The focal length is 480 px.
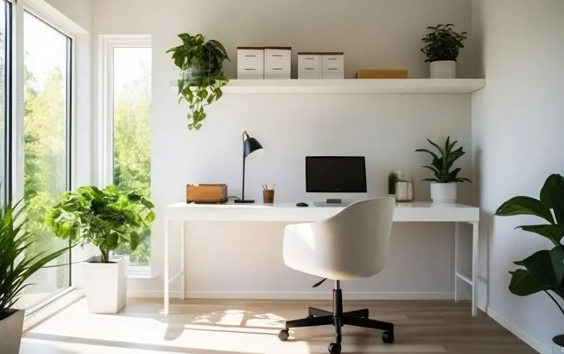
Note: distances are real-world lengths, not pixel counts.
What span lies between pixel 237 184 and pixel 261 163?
25 centimetres

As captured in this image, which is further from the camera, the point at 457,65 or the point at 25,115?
the point at 457,65

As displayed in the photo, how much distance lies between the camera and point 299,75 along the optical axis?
3.56 m

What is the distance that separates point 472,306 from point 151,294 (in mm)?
2380

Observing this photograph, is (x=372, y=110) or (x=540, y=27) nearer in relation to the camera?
(x=540, y=27)

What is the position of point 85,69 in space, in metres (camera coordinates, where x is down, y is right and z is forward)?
(-0.85, -1.56, 3.81)

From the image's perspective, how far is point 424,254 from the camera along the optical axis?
12.5ft

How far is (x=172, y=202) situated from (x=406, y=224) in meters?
1.86

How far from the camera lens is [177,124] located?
12.5ft

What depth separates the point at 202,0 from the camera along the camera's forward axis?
3819mm

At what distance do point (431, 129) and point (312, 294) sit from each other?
160 cm

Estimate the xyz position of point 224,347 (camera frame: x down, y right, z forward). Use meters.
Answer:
(0.96, -0.32, 2.68)

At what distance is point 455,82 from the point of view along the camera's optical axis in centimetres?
347

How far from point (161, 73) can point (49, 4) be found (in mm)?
928

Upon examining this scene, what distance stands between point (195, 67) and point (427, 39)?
1755 mm

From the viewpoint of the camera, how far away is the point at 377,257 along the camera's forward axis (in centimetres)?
268

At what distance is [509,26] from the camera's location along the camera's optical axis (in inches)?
122

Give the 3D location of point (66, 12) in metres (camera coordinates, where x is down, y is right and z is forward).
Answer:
(-1.16, -1.52, 3.39)

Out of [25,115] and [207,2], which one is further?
[207,2]

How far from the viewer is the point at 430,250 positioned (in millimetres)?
3820

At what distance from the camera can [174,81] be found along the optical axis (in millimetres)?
3482
